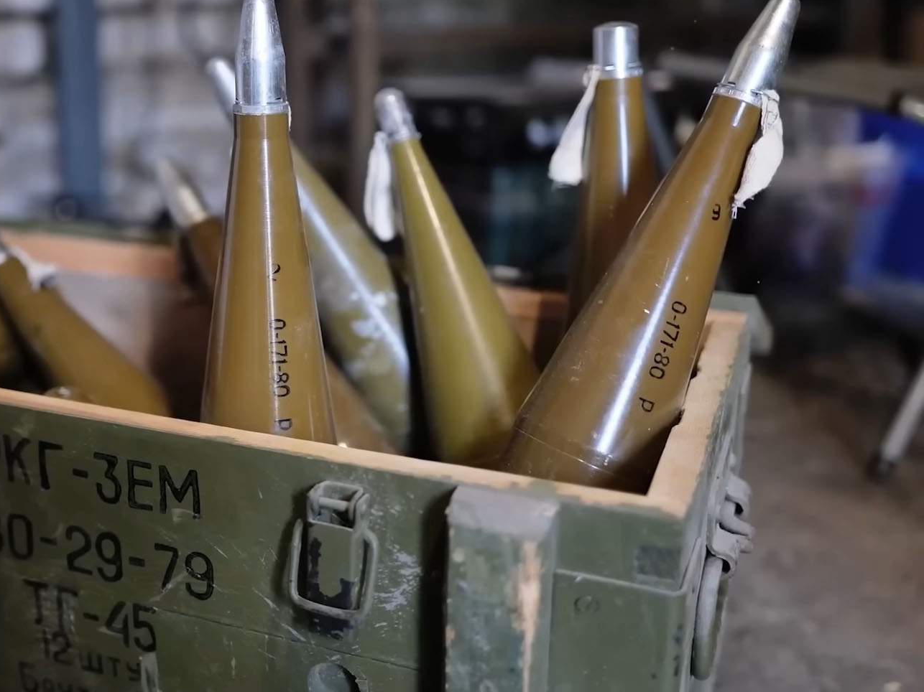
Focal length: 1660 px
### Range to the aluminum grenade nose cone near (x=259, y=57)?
Looks like 919 mm.

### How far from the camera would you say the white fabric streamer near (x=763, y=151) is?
895 mm, roughly.

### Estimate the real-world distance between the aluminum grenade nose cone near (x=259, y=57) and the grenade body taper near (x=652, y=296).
Roughly 251 mm.

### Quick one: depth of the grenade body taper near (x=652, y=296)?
The camera is 903 mm from the grenade body taper near (x=652, y=296).

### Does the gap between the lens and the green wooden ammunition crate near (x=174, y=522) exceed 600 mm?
Yep

